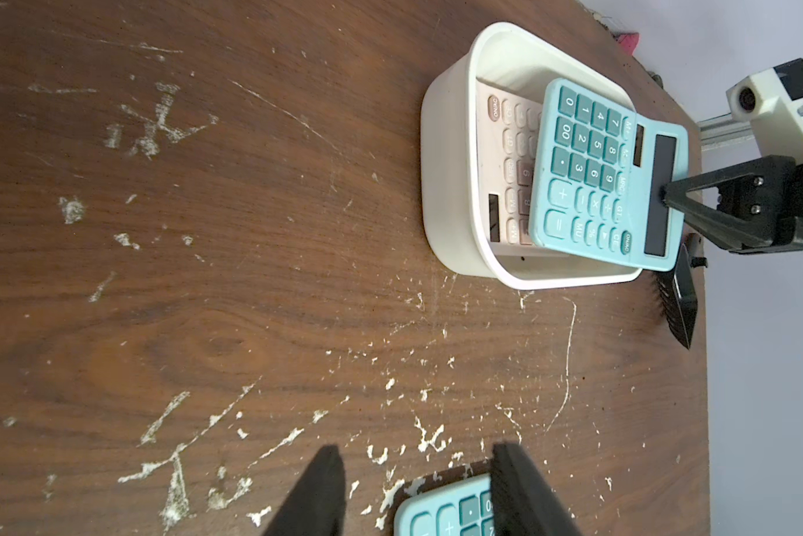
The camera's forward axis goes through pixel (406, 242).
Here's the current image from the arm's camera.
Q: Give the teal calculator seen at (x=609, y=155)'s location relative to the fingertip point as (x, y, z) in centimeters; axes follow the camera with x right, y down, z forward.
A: (15.3, -11.4, 21.1)
